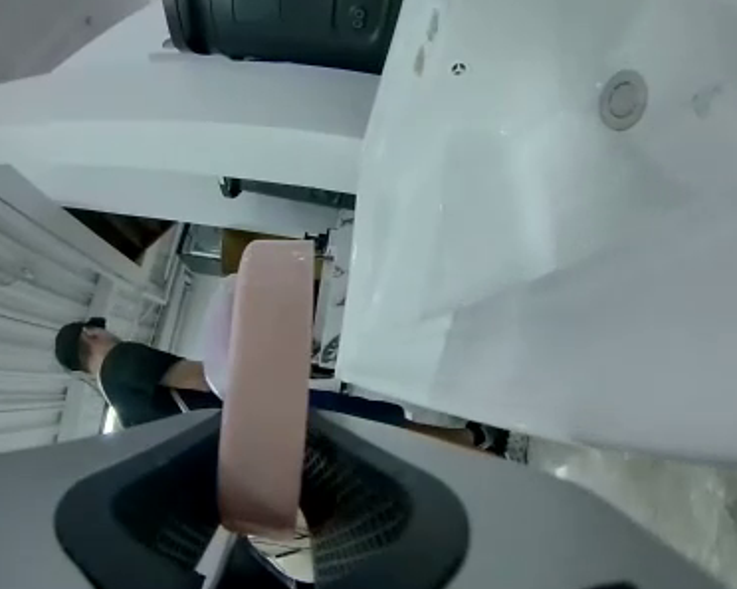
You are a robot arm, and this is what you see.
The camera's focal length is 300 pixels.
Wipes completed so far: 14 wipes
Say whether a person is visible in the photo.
Yes, a person is visible on the left side.
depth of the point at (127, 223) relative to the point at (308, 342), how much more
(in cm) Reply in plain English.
Estimated 225.5 centimetres.
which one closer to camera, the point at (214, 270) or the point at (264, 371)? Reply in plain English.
Going with the point at (264, 371).
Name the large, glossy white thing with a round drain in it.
A sink basin.
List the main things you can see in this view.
I can see a pink block-like object, dark gripper parts, a white basin, a black container, a person in a cap and pale curtains.
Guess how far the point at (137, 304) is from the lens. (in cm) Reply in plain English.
293.8 centimetres from the camera.
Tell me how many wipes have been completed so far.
14 wipes have been completed so far.
